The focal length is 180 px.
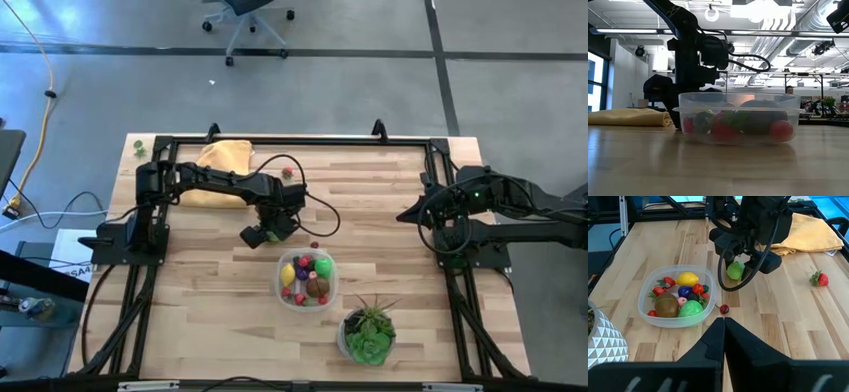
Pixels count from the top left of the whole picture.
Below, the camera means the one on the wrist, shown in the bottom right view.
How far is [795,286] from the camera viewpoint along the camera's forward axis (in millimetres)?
459

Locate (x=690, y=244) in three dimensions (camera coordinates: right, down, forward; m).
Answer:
(-0.096, -0.169, 0.596)

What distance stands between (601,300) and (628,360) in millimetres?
197

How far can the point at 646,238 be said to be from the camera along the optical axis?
24.81 inches

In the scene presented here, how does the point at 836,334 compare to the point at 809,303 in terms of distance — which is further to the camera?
the point at 809,303

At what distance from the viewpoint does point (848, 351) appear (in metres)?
0.34

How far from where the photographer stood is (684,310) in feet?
1.21

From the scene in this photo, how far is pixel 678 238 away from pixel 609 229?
12.09 inches

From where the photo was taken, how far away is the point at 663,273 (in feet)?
1.53

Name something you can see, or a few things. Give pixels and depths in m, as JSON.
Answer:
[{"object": "ball", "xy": [735, 270], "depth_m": 0.453}]

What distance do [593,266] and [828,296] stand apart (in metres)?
0.66

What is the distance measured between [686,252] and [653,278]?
15.5 centimetres

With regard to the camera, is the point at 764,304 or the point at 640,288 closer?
the point at 764,304

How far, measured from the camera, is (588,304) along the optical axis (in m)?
0.27

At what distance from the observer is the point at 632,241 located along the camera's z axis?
61.6cm

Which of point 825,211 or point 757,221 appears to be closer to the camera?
point 757,221

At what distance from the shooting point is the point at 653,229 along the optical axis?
2.190 ft

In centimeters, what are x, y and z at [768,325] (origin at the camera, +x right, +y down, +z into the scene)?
(10.7, 6.8, 38.4)
